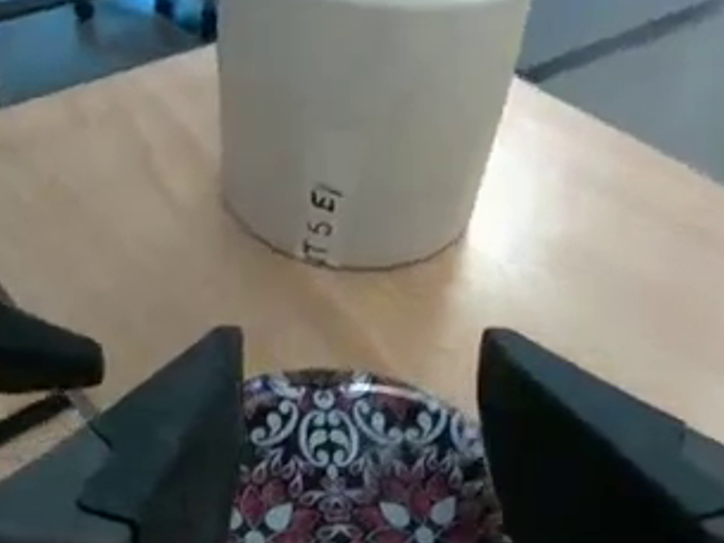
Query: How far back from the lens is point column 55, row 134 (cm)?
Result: 23.4 centimeters
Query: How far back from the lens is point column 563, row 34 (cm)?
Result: 254.6 centimeters
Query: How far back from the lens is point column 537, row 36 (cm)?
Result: 251.0 centimeters
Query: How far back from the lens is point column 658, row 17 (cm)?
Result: 274.2 centimeters
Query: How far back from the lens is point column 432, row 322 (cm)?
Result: 19.2 centimeters
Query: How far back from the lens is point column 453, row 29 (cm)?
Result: 16.2 centimeters
